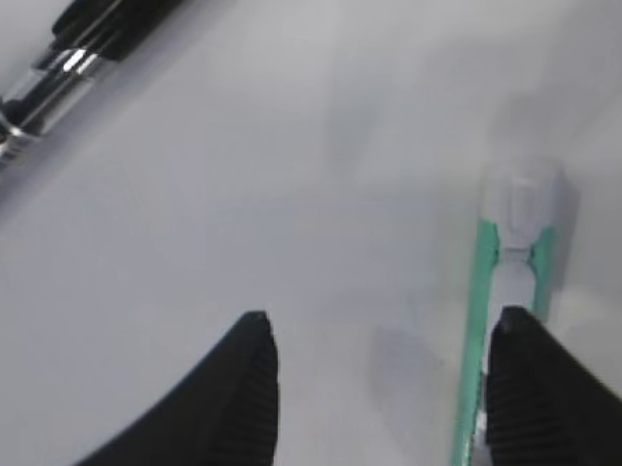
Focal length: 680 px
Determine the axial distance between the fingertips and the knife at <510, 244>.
The knife at <510, 244>: 1.9 cm.
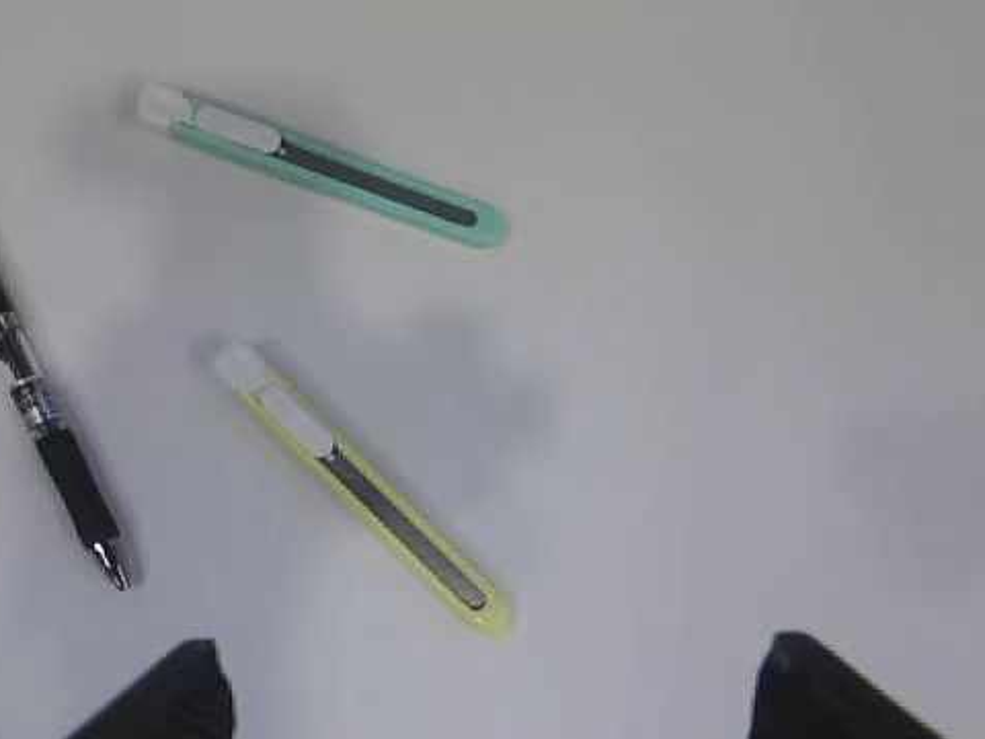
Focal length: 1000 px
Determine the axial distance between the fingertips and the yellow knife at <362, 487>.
The yellow knife at <362, 487>: 19.6 cm.
